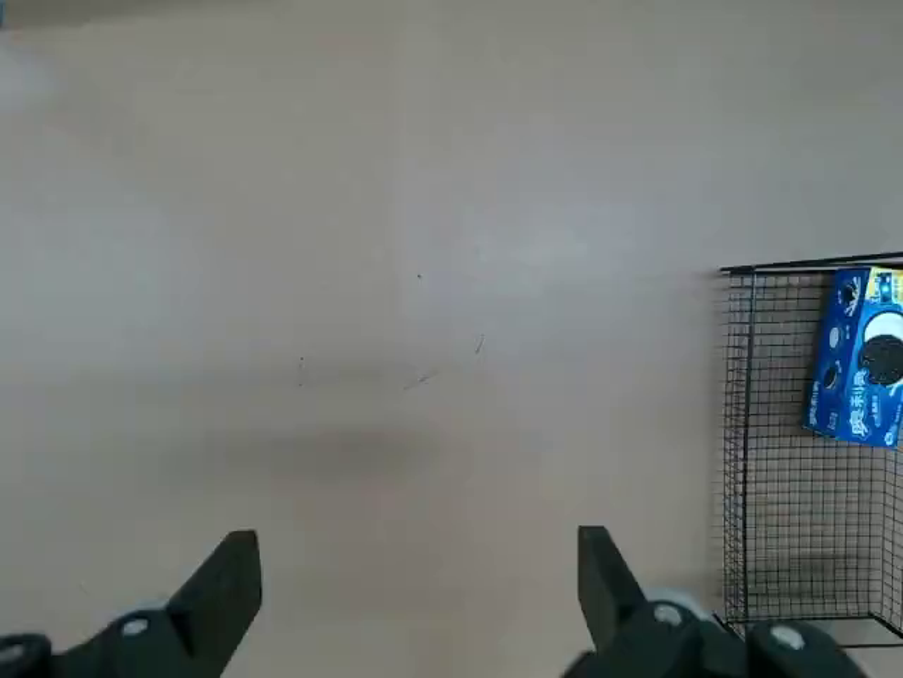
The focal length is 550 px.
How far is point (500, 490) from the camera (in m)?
0.603
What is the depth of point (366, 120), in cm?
57.3
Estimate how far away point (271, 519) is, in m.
0.605
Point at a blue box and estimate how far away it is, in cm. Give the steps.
Pixel: (854, 389)
Endpoints: (848, 440), (877, 267)
Size in pixels = sqrt((877 - 848)^2 + (440 - 267)^2) = 175 px
Real size: about 17.1 cm
Distance = focal length * real size / size in pixels = 550 * 17.1 / 175 = 53.7 cm
